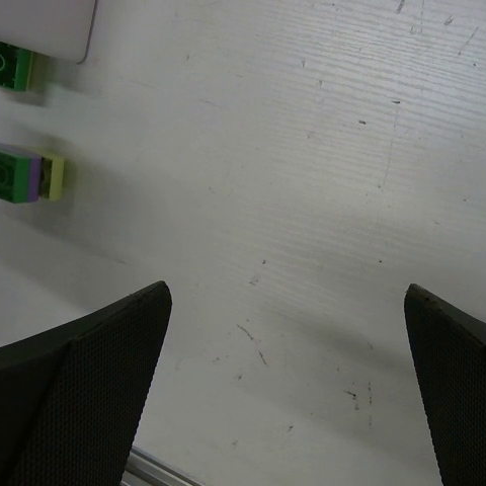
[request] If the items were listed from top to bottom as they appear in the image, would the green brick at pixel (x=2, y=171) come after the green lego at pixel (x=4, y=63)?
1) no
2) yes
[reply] 2)
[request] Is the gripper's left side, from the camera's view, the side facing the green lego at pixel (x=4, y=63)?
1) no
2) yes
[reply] 2)
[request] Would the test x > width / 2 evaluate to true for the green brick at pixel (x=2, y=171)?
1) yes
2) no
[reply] 2)
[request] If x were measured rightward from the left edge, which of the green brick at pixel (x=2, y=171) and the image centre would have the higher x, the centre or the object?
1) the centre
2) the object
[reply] 1)
